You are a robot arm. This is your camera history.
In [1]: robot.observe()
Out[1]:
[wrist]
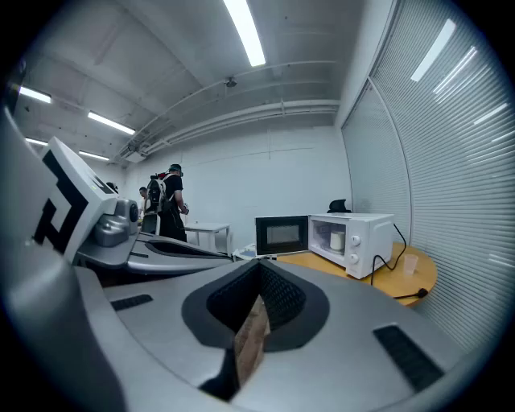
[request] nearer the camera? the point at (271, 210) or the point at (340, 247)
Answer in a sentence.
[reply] Checking the point at (271, 210) against the point at (340, 247), the one with less depth is the point at (340, 247).
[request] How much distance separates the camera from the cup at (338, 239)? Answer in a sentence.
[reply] The z-distance from the camera to the cup at (338, 239) is 617mm.
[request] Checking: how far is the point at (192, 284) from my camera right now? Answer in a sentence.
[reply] From where the picture was taken, the point at (192, 284) is about 62mm away.
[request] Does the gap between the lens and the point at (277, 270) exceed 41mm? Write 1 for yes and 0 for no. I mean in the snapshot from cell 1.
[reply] 1
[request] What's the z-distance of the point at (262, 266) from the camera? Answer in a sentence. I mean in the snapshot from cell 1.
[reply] The camera's distance to the point at (262, 266) comes out to 96mm.
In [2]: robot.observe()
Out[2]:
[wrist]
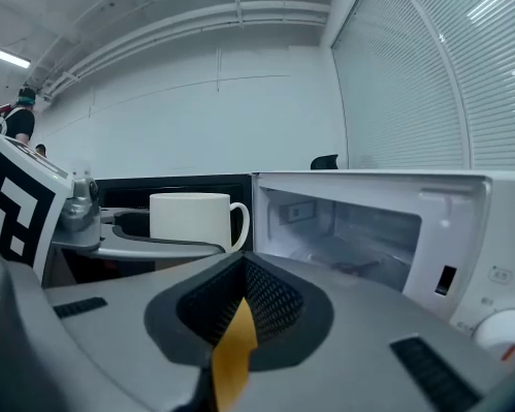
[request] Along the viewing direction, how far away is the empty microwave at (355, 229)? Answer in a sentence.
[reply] The empty microwave at (355, 229) lies at roughly 426mm from the camera.
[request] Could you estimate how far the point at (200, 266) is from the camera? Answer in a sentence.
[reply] In this image, the depth of the point at (200, 266) is roughly 88mm.
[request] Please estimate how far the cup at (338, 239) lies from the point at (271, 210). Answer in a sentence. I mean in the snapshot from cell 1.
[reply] Taking depth into account, the cup at (338, 239) and the point at (271, 210) are 1710mm apart.
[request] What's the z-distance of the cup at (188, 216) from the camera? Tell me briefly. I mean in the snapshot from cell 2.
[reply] The cup at (188, 216) lies at roughly 120mm from the camera.
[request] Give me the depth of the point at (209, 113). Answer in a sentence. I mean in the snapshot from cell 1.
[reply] The camera's distance to the point at (209, 113) comes out to 2380mm.
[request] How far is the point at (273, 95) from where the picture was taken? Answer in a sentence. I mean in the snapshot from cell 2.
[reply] In camera coordinates, the point at (273, 95) has a depth of 1584mm.
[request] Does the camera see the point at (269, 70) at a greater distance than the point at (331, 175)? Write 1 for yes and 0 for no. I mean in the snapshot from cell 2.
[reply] 1
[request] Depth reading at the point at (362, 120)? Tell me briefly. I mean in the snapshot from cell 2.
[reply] The point at (362, 120) sits 1108mm from the camera.
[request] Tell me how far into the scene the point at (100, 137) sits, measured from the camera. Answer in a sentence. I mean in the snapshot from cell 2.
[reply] The distance from the camera to the point at (100, 137) is 1639mm.
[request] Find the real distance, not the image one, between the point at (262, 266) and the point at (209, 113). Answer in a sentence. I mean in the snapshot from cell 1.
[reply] The actual distance between the point at (262, 266) and the point at (209, 113) is close to 3377mm.
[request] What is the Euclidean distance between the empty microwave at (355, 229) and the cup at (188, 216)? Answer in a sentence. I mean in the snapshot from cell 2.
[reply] The segment joining the empty microwave at (355, 229) and the cup at (188, 216) has a length of 462mm.
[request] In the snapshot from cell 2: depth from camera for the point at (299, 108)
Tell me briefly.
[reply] Measured from the camera, the point at (299, 108) is 1602mm away.
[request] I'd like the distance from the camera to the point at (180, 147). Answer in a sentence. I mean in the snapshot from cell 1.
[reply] The distance from the camera to the point at (180, 147) is 2997mm.
